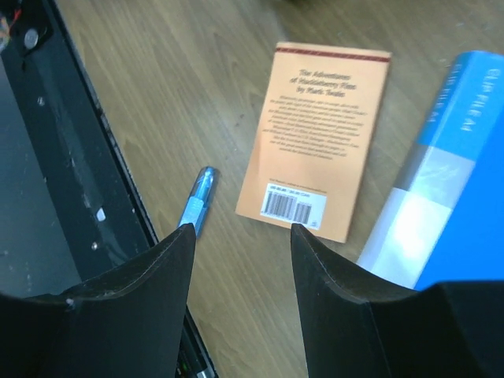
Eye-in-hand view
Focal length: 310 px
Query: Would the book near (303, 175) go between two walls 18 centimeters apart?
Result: Yes.
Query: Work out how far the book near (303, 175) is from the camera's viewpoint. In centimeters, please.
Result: 29.1 centimeters.
